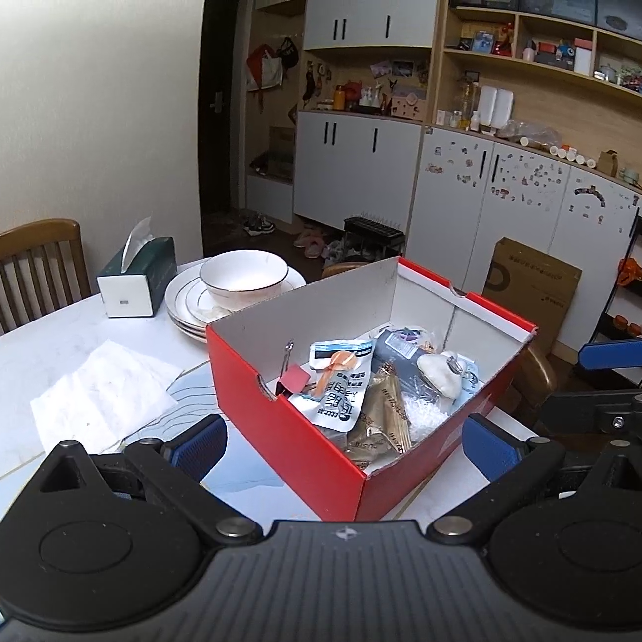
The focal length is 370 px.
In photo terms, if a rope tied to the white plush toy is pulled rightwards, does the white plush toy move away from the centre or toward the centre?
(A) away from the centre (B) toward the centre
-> (A)
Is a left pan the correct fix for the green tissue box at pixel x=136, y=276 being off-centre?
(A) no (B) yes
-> (B)
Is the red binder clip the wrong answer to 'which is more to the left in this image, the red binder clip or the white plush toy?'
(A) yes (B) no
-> (B)
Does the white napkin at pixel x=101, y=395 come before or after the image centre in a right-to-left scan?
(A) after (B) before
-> (A)
